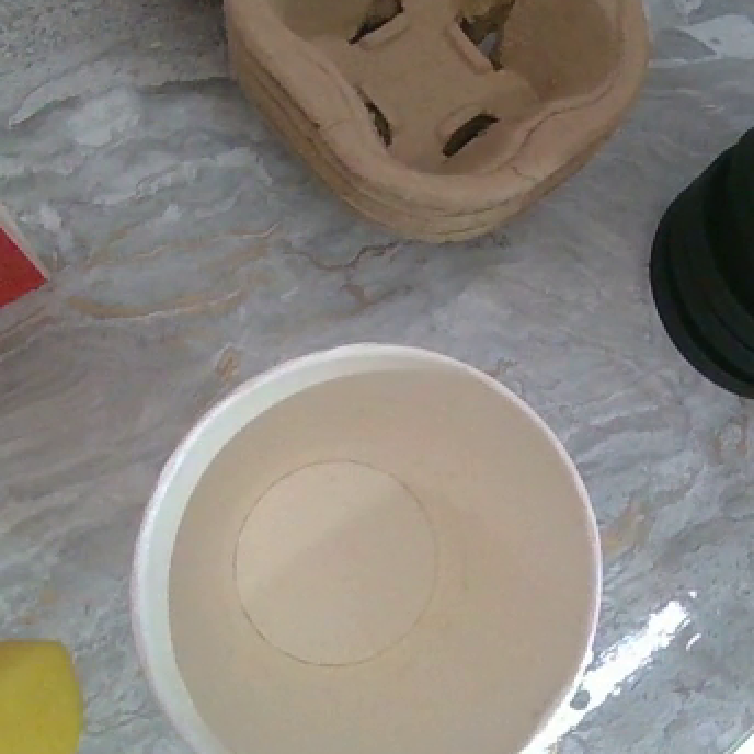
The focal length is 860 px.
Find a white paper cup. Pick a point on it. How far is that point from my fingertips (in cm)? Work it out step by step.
Where the fingertips would meet: pixel (505, 690), depth ≈ 9.3 cm
White paper cup: pixel (367, 575), depth ≈ 26.6 cm
Forward = object depth - fingertip depth = 26.6 - 9.3 = 17.3 cm
Right of the fingertips ≈ -4.0 cm
Down from the fingertips ≈ 2.9 cm
Total distance = √(forward² + right² + down²) = √(17.3² + (-4.0)² + 2.9²) = 18.0 cm
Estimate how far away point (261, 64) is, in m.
0.218
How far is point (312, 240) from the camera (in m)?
0.283
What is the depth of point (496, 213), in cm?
23.6
